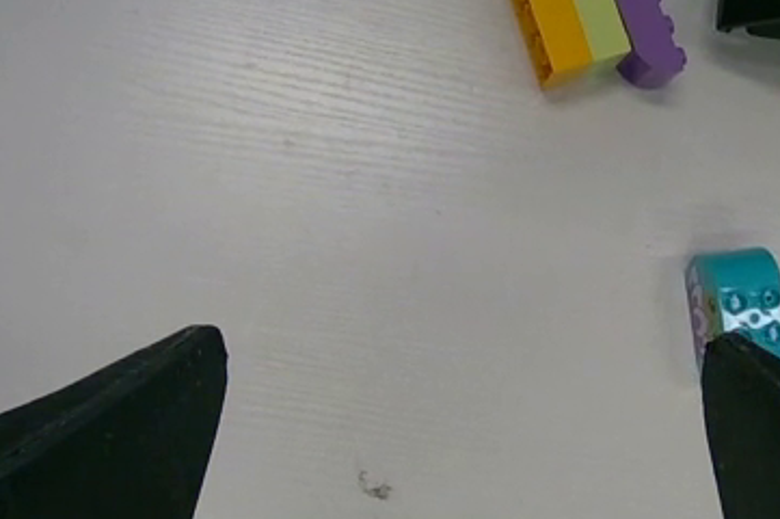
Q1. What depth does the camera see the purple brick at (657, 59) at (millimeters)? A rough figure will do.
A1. 385 mm

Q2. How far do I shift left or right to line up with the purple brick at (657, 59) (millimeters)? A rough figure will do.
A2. 81 mm right

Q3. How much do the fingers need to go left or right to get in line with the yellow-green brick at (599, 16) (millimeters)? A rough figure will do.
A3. 54 mm right

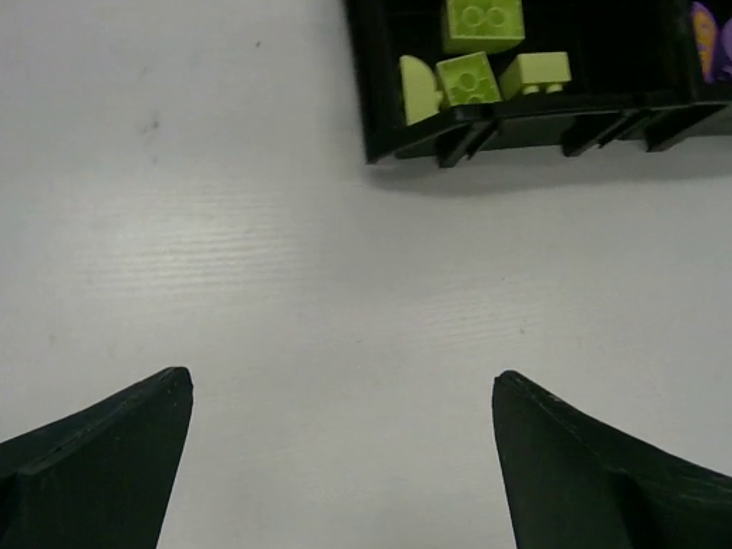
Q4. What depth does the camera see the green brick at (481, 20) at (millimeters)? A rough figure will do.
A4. 346 mm

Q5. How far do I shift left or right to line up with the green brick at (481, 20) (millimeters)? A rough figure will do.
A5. 82 mm right

